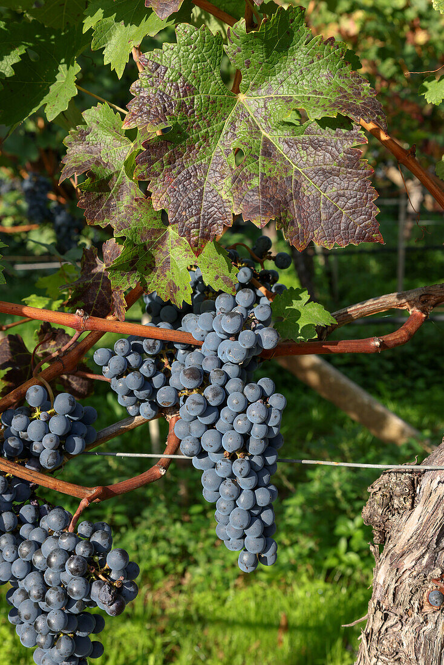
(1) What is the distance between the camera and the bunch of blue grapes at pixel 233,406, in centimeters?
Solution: 47.4 centimeters
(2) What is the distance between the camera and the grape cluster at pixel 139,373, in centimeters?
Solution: 50.5 centimeters
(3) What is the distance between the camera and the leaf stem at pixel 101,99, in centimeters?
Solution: 60.1 centimeters
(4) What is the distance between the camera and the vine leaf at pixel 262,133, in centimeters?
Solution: 47.4 centimeters
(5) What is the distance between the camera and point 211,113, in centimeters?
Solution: 47.1 centimeters
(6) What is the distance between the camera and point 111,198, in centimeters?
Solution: 51.7 centimeters
